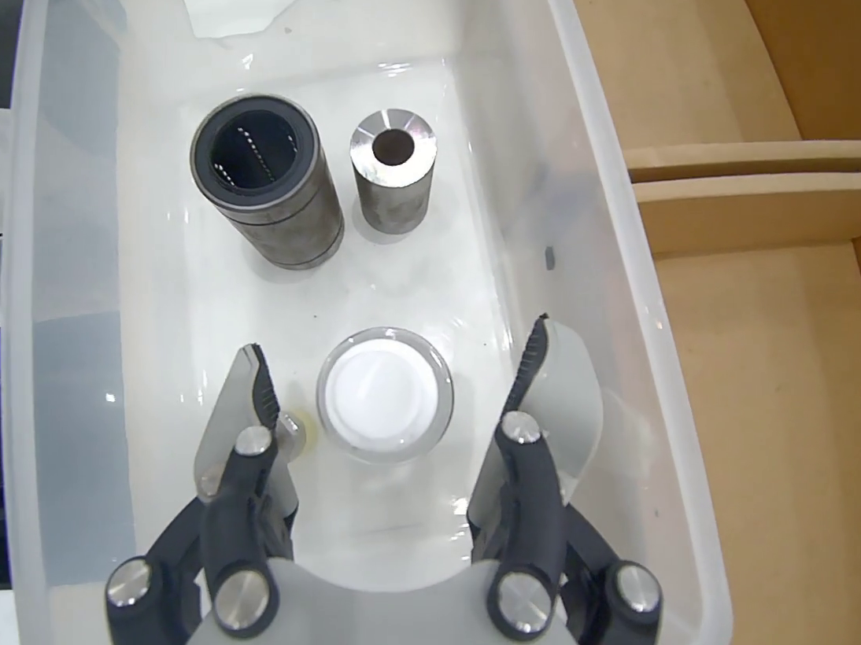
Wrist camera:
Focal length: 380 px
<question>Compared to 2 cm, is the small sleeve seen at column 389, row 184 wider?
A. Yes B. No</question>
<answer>A</answer>
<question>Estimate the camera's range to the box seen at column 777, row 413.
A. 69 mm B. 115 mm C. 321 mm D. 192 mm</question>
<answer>D</answer>
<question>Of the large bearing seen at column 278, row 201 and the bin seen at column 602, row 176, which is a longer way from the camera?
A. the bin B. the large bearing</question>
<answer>B</answer>
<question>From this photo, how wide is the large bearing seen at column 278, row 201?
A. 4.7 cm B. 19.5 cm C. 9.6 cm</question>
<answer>A</answer>
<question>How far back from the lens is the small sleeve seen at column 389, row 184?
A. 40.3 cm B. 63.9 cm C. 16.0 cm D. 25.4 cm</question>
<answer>C</answer>
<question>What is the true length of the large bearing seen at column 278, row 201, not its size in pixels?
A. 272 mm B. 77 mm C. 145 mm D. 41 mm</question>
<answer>B</answer>
